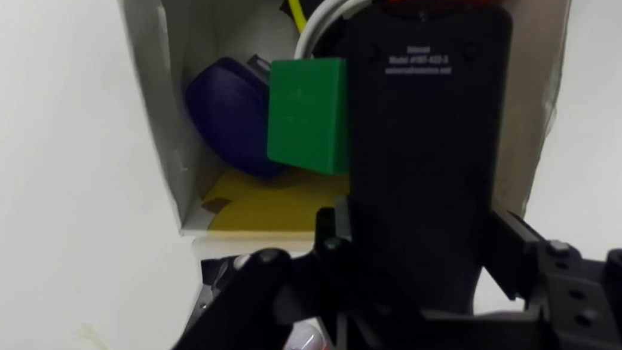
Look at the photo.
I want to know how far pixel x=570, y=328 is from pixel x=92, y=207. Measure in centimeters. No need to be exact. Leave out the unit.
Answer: 35
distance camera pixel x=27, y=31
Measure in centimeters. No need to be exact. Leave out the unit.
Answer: 29
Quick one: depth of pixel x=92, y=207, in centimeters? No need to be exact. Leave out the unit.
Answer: 34
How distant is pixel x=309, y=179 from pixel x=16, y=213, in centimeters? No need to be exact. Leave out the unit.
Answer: 26
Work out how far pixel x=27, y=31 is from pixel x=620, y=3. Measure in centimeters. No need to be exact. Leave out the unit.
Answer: 38
